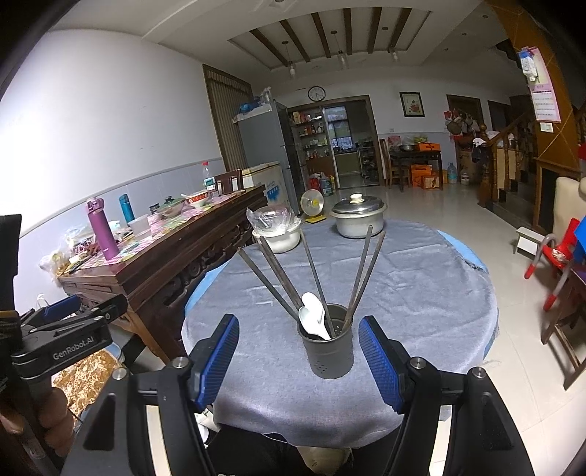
- What's the camera's distance to the dark grey utensil holder located at (x=330, y=352)? Measure in feet.
- Looking through the camera, the dark grey utensil holder located at (x=330, y=352) is about 0.9 ft away.
- Determine whether the grey cloth located at (x=403, y=293) is positioned at a distance of less than 0.9 ft from the camera.
- no
- Of the point at (x=178, y=258) and the point at (x=460, y=233), which is a longer way from the camera?
- In terms of distance to the camera, between the point at (x=178, y=258) and the point at (x=460, y=233) the larger belongs to the point at (x=460, y=233).
